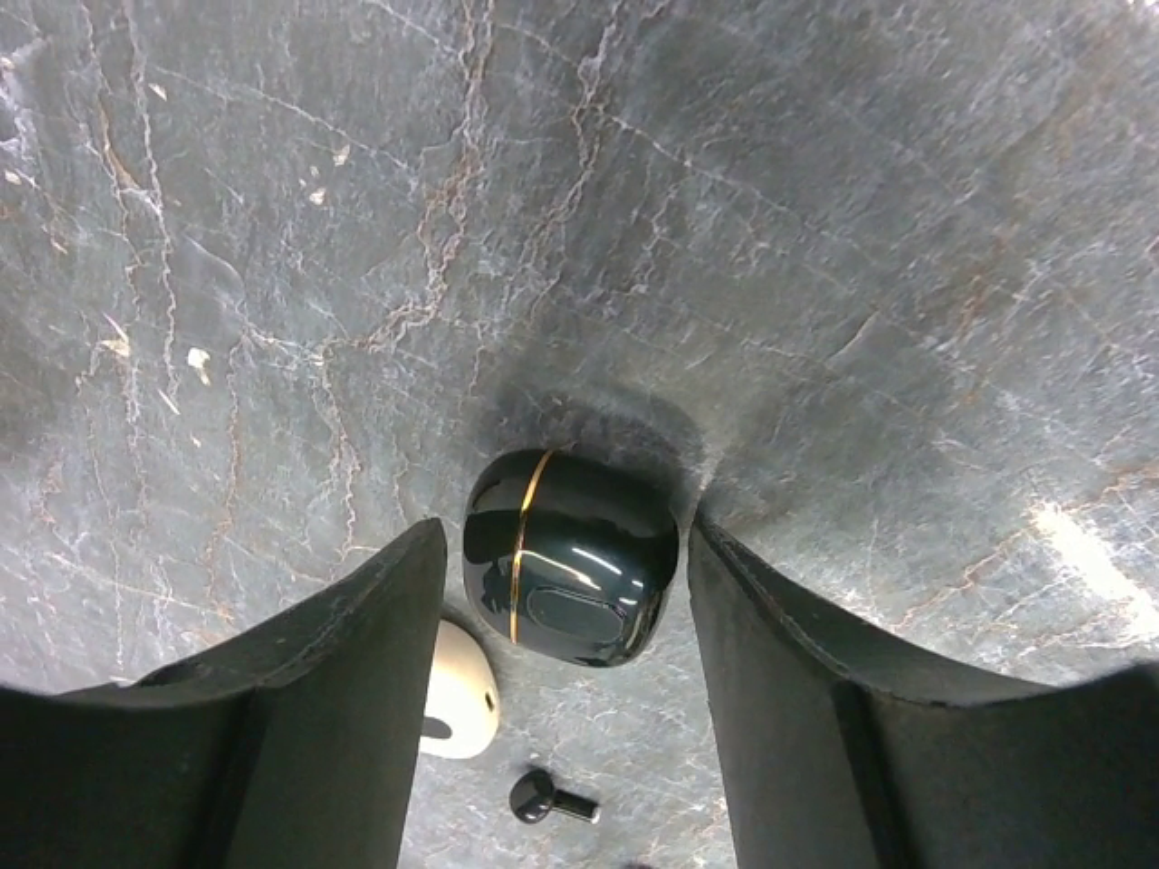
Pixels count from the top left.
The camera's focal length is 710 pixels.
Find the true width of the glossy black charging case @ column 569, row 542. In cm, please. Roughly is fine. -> 4 centimetres.
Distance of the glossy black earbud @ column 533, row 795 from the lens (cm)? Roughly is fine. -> 24 centimetres.
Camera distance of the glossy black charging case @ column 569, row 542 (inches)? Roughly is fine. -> 5 inches.
